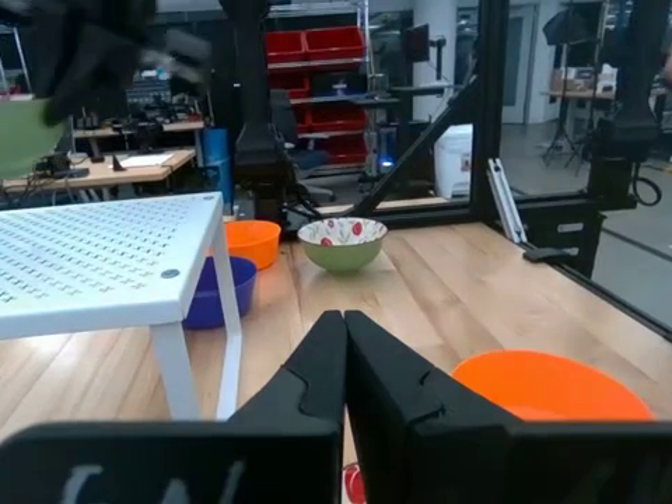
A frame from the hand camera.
> Is the blue mini bowl at x=206, y=312 less than 70 cm away from the gripper tips or not? Reply YES or NO.
YES
> If the end effector should aim straight at the orange mini bowl at x=542, y=385, what in-plane move is needed, in cm?
The sideways and vertical offset from the gripper's axis to the orange mini bowl at x=542, y=385 is 16.3 cm to the right and 14.5 cm down.
> Along the approach direction, how far must the gripper still advance to reach the orange mini bowl at x=542, y=385, in cm?
In the pointing direction, the distance still to close between the jaws and the orange mini bowl at x=542, y=385 is 18.2 cm.
